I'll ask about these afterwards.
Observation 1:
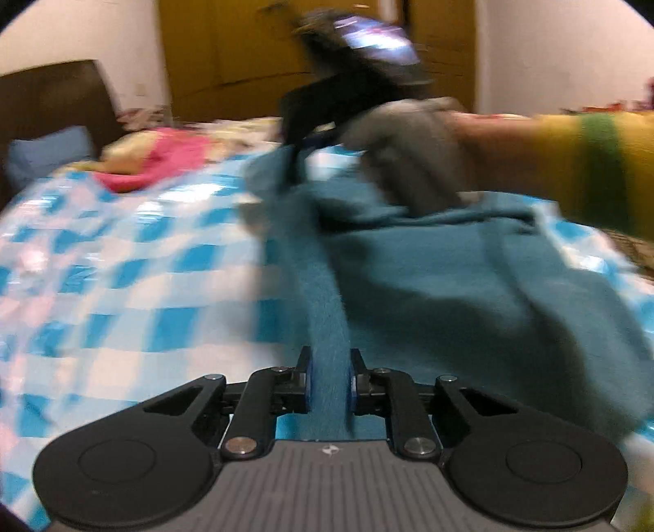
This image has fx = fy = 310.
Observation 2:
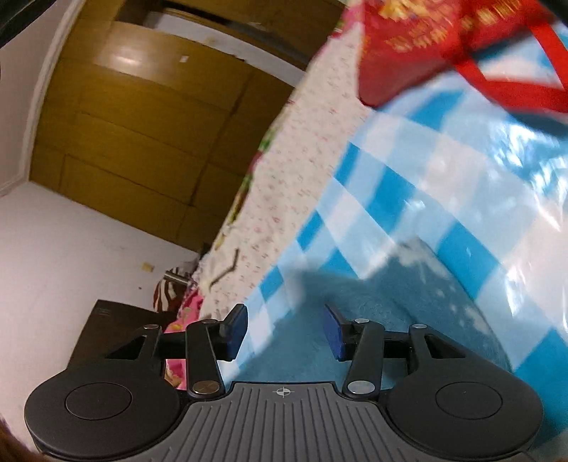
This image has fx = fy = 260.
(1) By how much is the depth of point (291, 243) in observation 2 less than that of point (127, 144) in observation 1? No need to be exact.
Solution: 21cm
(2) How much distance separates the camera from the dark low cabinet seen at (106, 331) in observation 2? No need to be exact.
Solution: 116cm
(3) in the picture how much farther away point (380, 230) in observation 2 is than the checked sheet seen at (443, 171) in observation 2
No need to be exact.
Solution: 7cm
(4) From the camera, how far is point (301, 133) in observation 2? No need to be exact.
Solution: 62cm
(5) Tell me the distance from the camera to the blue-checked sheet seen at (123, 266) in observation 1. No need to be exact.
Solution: 36cm
